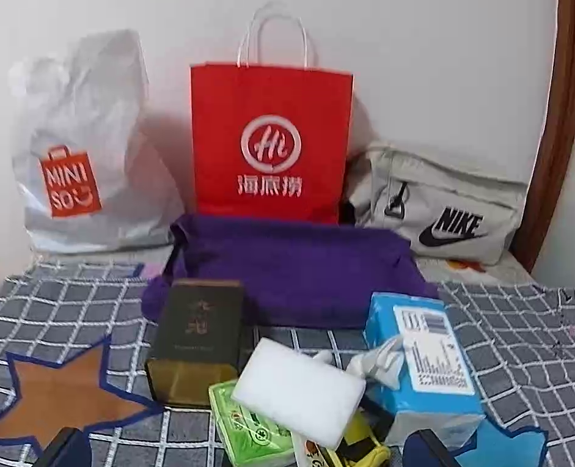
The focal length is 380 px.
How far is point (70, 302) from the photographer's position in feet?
1.361

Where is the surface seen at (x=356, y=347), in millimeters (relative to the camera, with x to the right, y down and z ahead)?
(78, 123, 398)

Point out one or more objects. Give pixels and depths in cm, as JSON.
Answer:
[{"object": "white rectangular foam sponge", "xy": [300, 391], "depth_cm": 22.6}]

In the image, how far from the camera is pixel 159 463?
24.4 centimetres

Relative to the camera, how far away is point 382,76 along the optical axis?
2.049ft

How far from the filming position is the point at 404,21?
579 millimetres

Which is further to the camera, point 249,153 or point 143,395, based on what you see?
point 249,153

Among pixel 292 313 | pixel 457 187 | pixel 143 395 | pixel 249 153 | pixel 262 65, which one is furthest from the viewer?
pixel 457 187

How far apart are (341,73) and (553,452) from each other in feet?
1.764

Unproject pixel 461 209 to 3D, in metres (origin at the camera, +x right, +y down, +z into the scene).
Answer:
(0.290, -0.053, 0.584)

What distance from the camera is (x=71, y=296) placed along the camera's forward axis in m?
0.425

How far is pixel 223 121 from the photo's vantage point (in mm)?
520

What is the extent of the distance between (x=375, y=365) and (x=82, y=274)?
402mm

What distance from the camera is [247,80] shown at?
497 mm

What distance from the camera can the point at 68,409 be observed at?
10.77 inches

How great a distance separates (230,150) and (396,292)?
1.011ft

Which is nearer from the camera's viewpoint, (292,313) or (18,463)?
(18,463)

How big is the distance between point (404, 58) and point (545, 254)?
20.59 inches
